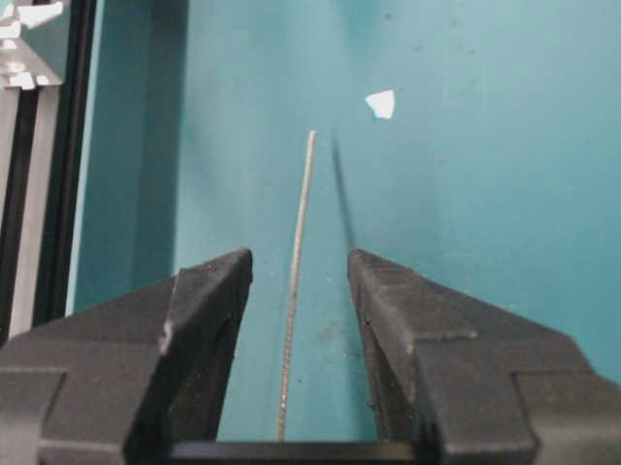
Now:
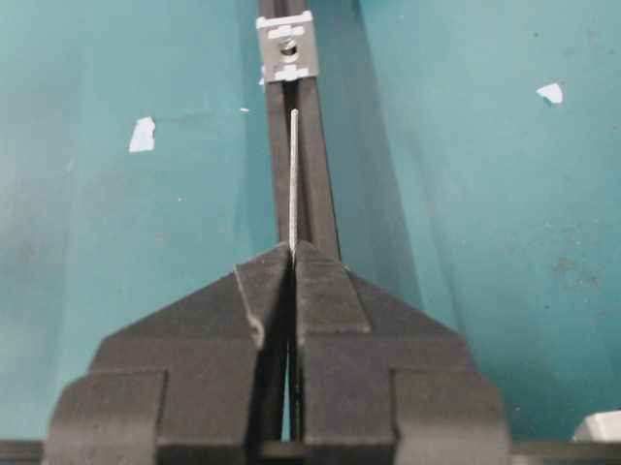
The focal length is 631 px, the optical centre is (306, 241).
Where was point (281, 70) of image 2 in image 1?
[15, 76]
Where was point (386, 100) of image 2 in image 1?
[191, 90]
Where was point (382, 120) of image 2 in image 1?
[180, 118]
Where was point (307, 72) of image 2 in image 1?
[46, 80]
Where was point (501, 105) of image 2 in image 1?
[320, 113]
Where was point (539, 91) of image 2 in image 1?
[368, 99]
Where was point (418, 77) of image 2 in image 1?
[235, 63]
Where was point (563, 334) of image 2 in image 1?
[307, 415]
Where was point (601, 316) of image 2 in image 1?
[353, 399]
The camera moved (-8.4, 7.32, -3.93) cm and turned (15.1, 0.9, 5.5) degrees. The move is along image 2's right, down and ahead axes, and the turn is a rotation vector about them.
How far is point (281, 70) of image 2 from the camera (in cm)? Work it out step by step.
Match in image 1: (15, 76)
Lens distortion: small
Corrected for the turn = (15, 76) rotated by (-15.1, -0.9, -5.5) degrees = (5, 273)
Shift in x = 5 - 281 = -276 px
Pixels from centre = 5 - 306 = -301 px
Depth = (focal length * move right - pixels from centre * move ahead) / shift = (631 * (-8.4) - (-301) * (-3.93)) / (-276) = (-5300.4 - 1182.93) / (-276) = -6483.33 / (-276) = 23.5 cm
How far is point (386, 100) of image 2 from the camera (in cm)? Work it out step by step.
Match in image 1: (191, 90)
Lens distortion: small
Corrected for the turn = (191, 90) rotated by (-15.1, -0.9, -5.5) degrees = (178, 270)
Shift in x = 178 - 386 = -208 px
Pixels from centre = 178 - 306 = -128 px
Depth = (focal length * move right - pixels from centre * move ahead) / shift = (631 * (-8.4) - (-128) * (-3.93)) / (-208) = (-5300.4 - 503.04) / (-208) = -5803.44 / (-208) = 27.9 cm
